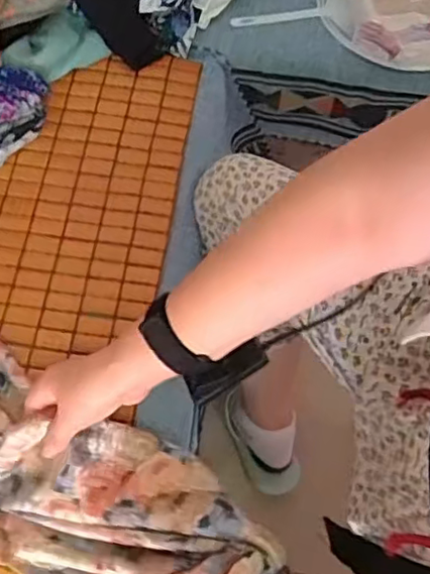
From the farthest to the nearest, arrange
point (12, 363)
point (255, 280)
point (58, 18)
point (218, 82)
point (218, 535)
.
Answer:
point (218, 82) > point (58, 18) > point (12, 363) > point (218, 535) > point (255, 280)

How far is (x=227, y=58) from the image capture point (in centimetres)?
84.7

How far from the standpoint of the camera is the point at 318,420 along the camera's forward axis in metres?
0.995

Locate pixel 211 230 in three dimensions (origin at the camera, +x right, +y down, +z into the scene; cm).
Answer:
(-0.4, -6.5, 71.0)

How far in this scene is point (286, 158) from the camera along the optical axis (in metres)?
1.000

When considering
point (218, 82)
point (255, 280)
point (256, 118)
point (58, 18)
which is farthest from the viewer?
point (256, 118)

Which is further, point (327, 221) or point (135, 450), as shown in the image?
point (135, 450)

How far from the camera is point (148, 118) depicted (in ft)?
2.532

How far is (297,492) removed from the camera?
0.986 meters

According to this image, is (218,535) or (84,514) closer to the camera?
(218,535)

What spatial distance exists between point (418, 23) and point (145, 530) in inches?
28.97

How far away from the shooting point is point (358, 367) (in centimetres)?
58.5

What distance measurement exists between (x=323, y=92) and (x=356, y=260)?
55.8 centimetres

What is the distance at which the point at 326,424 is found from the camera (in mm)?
993

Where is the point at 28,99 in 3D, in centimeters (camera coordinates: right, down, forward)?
(-22.1, -22.3, 73.1)

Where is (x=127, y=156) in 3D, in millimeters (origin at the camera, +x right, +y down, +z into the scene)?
(-106, -158, 752)

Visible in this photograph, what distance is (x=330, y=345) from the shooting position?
24.65 inches

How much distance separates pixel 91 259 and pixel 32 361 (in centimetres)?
12.7

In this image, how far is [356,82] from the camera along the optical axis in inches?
33.86

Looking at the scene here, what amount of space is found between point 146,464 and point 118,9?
0.580m

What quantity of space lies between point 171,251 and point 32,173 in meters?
0.194

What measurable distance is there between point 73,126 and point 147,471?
42.7cm

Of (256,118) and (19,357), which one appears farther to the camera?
(256,118)
